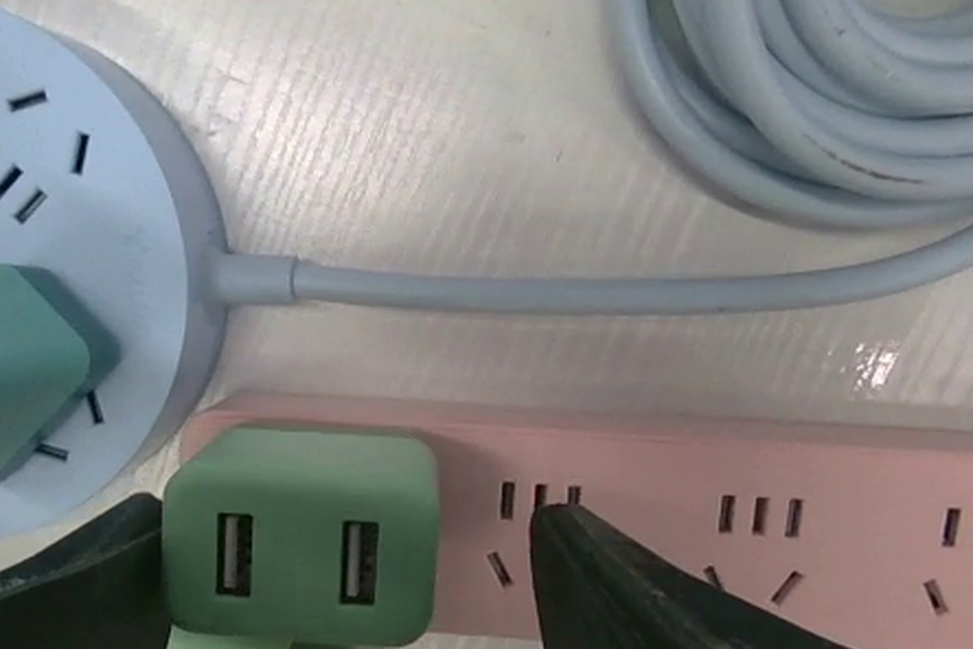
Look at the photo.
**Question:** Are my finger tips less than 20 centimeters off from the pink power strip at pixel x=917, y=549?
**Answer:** Yes

